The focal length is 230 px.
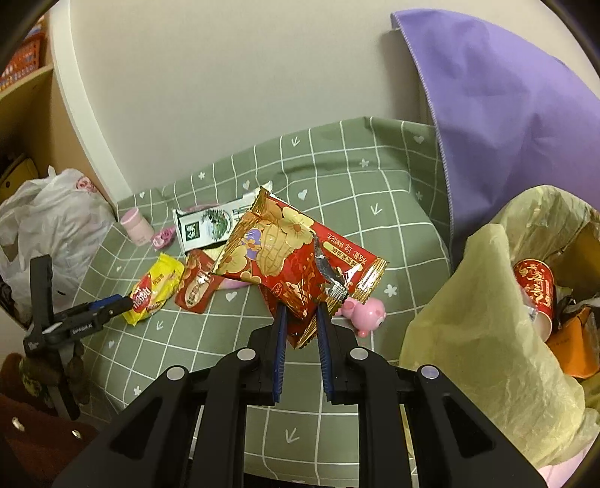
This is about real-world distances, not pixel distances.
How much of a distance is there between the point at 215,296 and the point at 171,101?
33.7 cm

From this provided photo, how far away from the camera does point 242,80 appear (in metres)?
0.272

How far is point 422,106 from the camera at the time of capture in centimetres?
24.9

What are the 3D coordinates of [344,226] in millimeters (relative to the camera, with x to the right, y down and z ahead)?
(53, -32, 277)

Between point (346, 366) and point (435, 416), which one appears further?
point (346, 366)

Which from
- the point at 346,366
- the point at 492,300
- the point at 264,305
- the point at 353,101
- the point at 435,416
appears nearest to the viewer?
the point at 435,416

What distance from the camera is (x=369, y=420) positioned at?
47 mm

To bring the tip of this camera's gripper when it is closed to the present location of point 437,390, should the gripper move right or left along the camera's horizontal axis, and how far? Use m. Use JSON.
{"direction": "right", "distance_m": 0.041}

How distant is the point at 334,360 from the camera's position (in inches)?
2.96

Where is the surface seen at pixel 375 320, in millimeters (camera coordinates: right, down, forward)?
(67, 61, 194)

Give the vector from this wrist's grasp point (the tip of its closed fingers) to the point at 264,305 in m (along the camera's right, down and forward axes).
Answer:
(-0.043, 0.024, 0.129)

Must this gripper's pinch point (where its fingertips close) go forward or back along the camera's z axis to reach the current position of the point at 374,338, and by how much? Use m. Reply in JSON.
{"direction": "forward", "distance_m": 0.077}

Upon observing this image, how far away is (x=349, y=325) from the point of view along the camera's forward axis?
0.222 meters

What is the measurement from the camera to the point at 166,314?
0.886 ft

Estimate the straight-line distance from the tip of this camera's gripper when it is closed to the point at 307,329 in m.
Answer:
0.011

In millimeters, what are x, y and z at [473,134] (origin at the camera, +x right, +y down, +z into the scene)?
(194, -133, 181)

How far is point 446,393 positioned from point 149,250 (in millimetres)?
469

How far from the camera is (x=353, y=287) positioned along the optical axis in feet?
0.429

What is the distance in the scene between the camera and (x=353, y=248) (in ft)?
0.448

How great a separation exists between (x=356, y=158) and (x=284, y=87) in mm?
153

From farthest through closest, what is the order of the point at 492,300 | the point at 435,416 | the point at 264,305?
the point at 264,305
the point at 492,300
the point at 435,416

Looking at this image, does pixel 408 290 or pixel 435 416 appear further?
pixel 408 290

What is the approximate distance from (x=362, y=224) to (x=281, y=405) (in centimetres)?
21.3

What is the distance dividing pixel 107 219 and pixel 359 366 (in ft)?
1.716

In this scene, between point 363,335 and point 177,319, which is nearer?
point 363,335

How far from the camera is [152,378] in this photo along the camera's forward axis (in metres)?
0.205
